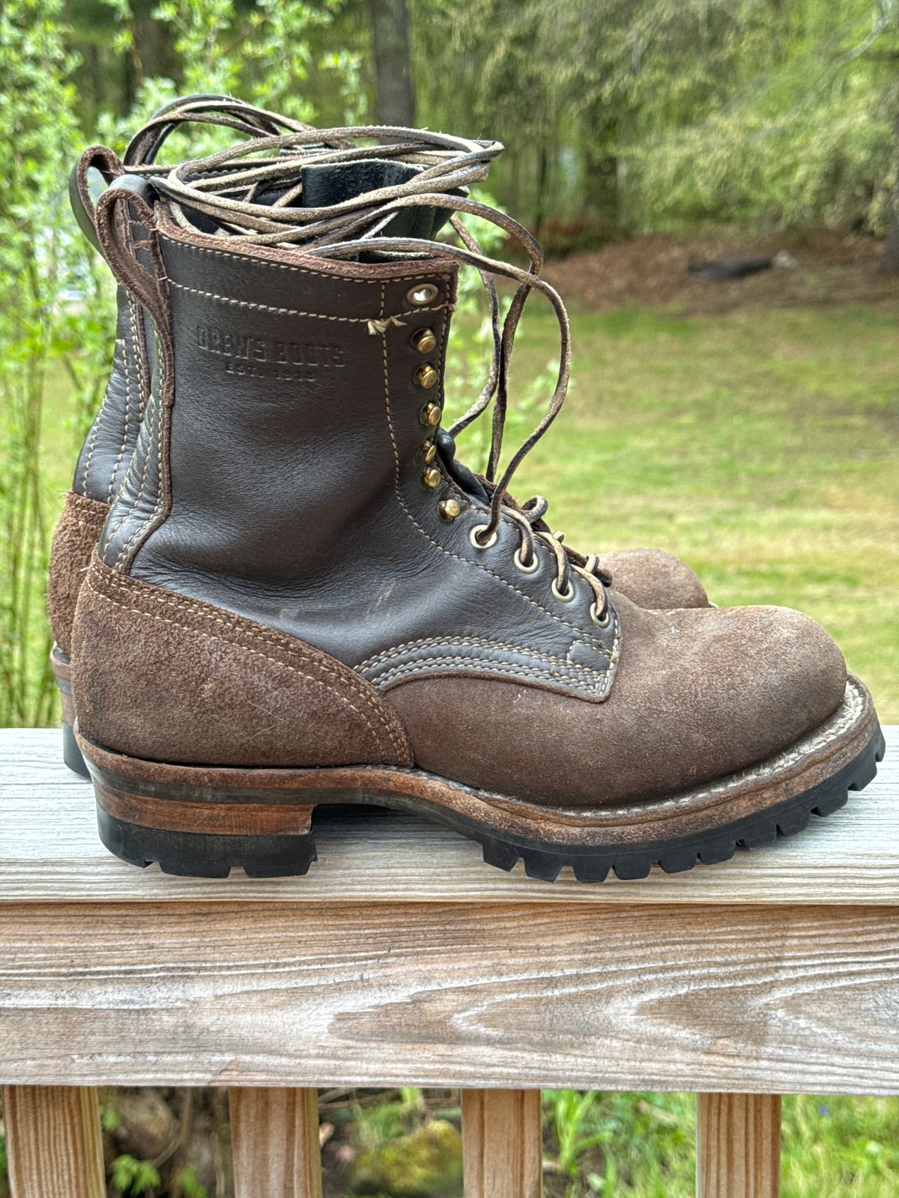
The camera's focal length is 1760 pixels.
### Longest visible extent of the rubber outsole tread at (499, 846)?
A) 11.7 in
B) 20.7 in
A

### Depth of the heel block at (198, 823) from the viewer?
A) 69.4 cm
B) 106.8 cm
A

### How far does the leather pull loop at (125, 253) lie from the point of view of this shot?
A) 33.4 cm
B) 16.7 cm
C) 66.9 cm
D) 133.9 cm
C

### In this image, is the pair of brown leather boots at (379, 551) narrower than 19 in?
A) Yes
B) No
A

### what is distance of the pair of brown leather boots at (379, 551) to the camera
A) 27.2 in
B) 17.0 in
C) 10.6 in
A

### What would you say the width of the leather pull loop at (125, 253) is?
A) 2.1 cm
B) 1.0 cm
A

